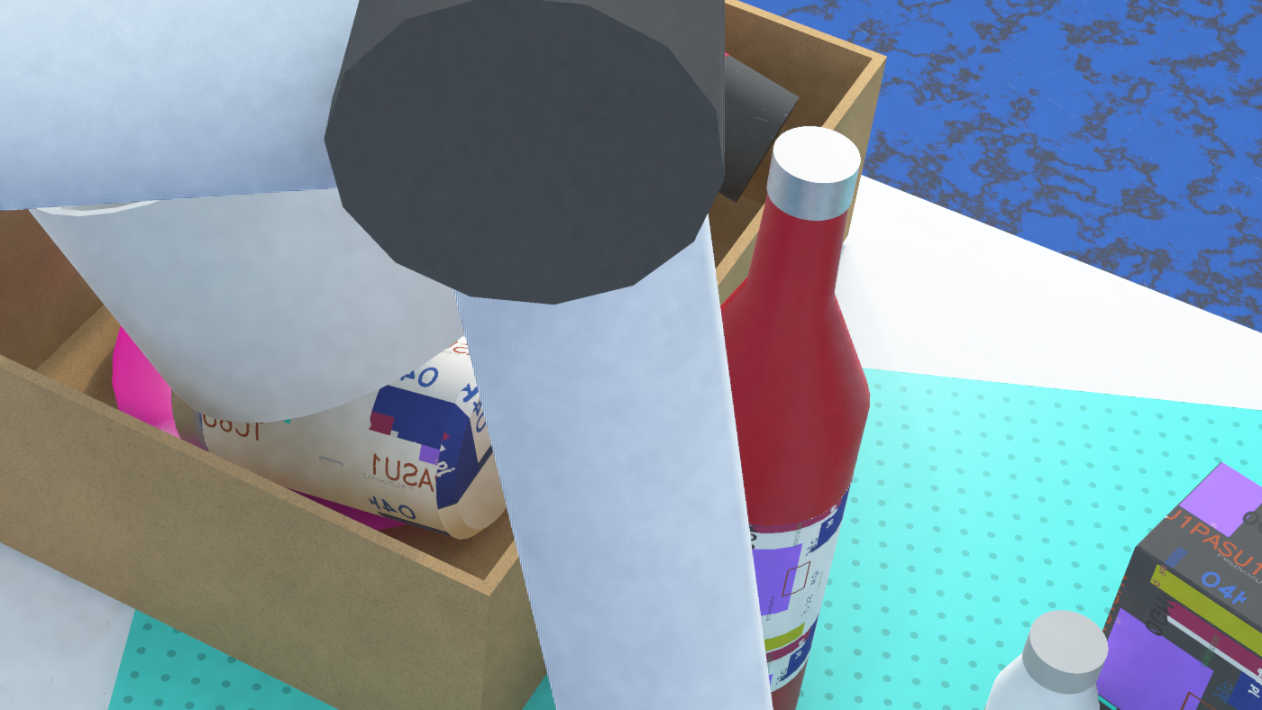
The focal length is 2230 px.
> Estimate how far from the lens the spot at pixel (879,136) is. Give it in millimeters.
2536mm
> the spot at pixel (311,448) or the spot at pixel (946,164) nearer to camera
the spot at pixel (311,448)
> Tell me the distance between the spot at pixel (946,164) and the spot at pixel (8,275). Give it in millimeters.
1643mm
